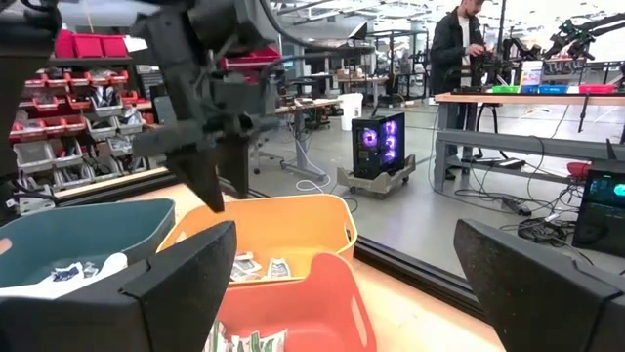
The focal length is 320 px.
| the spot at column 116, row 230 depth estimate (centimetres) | 46.2 |
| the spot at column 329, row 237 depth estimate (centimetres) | 43.9 |
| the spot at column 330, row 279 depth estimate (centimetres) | 29.9 |
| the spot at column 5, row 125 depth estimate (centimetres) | 50.6 |
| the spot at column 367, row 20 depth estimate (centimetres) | 404.4 |
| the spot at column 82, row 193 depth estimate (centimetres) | 66.2 |
